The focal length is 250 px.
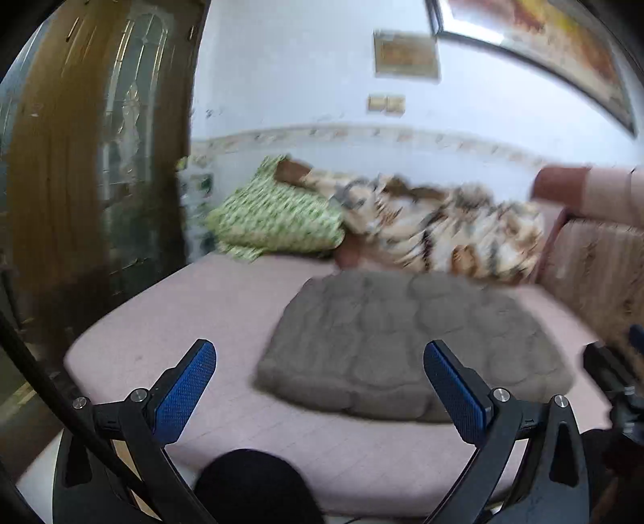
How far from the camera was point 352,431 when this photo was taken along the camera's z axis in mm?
278

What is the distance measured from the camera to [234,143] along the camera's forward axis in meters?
1.157

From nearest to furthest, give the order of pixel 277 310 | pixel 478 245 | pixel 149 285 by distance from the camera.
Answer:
pixel 277 310 → pixel 478 245 → pixel 149 285

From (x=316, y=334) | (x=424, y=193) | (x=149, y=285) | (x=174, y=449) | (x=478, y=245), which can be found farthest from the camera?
(x=149, y=285)

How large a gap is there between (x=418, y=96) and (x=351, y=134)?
399 mm

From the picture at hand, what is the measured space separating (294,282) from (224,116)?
3.514ft

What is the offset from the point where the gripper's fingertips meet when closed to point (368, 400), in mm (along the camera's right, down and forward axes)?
(60, 128, 144)

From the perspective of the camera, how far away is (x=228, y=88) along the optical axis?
1.061 metres

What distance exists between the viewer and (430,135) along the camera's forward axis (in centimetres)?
95.4

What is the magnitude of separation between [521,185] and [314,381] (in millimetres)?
1329

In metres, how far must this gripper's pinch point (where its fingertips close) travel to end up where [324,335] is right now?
0.237

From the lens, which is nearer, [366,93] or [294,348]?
[294,348]

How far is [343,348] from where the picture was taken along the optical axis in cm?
32.7

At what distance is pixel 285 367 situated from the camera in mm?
302

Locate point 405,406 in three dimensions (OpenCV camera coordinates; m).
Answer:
(0.108, 0.176, 0.269)

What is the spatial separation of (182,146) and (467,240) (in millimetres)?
1416

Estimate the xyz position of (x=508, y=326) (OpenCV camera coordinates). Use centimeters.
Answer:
(33.2, 10.1, 33.6)

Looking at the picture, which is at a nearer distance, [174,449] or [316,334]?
[174,449]

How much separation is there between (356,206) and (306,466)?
2.499 feet

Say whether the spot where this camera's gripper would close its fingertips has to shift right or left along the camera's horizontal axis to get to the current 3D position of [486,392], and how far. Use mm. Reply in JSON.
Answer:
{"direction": "right", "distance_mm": 58}

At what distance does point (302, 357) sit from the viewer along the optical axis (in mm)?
314

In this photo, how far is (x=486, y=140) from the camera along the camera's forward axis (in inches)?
34.87

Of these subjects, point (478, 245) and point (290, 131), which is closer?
point (478, 245)

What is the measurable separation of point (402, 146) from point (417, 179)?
0.567ft

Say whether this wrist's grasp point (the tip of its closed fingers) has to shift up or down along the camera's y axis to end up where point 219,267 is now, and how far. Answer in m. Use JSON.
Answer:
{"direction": "up", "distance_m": 0.041}

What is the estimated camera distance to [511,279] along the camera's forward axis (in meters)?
0.728

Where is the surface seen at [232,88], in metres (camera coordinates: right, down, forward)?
(-0.495, -1.017, 1.056)
